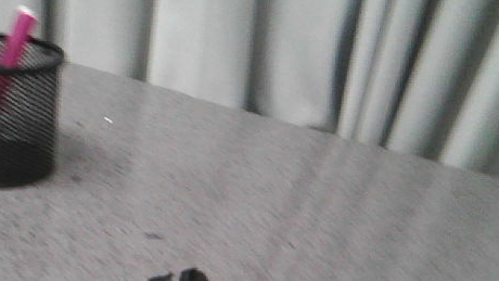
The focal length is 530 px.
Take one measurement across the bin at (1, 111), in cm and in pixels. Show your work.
True size ≈ 12.5 cm
Edges: (1, 35), (1, 187)
Size in the image = 187 - 35 = 152 px
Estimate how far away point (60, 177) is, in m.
0.43
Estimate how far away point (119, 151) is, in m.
0.49
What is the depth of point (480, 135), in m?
0.59
